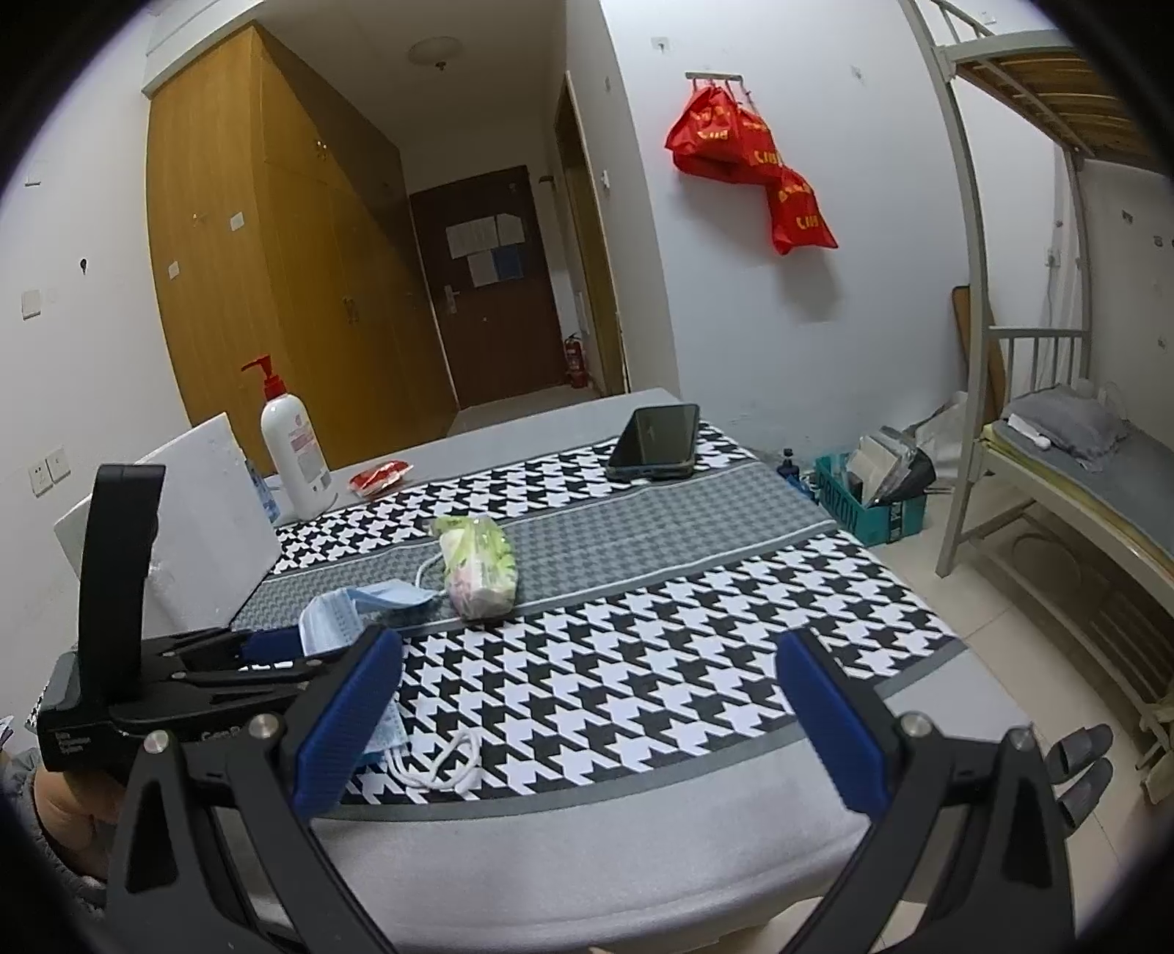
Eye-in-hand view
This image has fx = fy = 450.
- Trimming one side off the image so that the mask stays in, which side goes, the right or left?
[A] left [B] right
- [B]
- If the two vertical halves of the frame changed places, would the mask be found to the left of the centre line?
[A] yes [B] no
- [B]
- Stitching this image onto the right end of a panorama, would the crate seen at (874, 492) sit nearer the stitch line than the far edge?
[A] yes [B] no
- [B]
